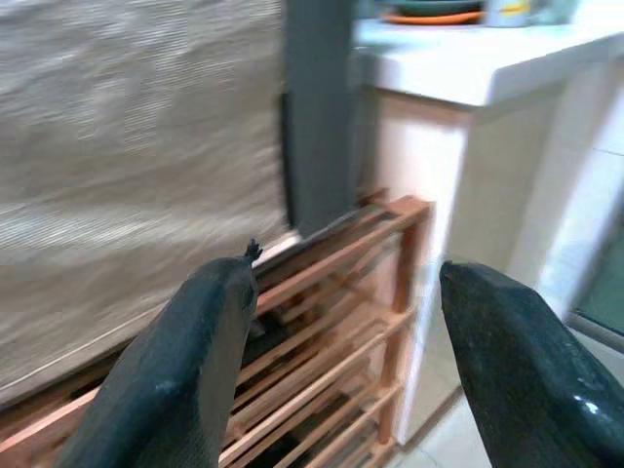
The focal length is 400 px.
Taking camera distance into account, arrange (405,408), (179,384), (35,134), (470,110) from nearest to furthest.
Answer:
(179,384), (35,134), (470,110), (405,408)

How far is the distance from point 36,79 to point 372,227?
1.160 feet

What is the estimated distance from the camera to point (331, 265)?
1.307ft

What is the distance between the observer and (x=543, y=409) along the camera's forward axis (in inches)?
2.35

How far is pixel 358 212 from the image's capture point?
0.473 metres

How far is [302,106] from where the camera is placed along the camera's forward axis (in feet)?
1.075

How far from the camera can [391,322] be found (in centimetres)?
59.5

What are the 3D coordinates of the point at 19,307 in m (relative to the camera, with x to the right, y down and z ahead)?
(-0.183, 0.046, 0.242)

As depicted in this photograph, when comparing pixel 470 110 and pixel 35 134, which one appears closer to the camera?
pixel 35 134

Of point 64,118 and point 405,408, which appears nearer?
point 64,118

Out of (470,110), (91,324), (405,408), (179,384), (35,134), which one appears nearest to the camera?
(179,384)

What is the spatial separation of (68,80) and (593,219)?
103.5cm

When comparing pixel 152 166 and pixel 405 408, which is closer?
pixel 152 166

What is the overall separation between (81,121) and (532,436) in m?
0.244

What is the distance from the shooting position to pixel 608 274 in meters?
1.020

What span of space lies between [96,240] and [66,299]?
4.6cm

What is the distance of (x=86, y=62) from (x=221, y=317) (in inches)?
7.90

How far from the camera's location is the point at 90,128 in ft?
0.725

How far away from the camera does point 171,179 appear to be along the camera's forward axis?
0.267 metres

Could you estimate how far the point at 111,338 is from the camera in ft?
0.968

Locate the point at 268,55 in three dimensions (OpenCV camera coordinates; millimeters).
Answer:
(-33, -127, 279)

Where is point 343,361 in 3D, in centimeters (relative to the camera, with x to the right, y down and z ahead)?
(3.9, 17.1, 52.9)

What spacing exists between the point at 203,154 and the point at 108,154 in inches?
2.41
